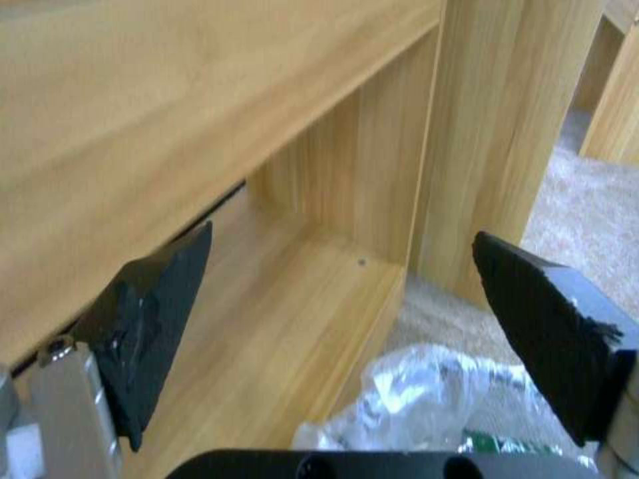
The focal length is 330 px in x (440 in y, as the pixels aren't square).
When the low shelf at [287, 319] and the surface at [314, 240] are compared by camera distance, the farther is the surface at [314, 240].
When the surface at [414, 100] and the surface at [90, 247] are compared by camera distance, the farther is the surface at [414, 100].
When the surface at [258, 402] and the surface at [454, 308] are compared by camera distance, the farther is the surface at [454, 308].
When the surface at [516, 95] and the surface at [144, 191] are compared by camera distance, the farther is the surface at [516, 95].
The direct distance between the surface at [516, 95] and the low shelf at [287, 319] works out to 0.422 m.
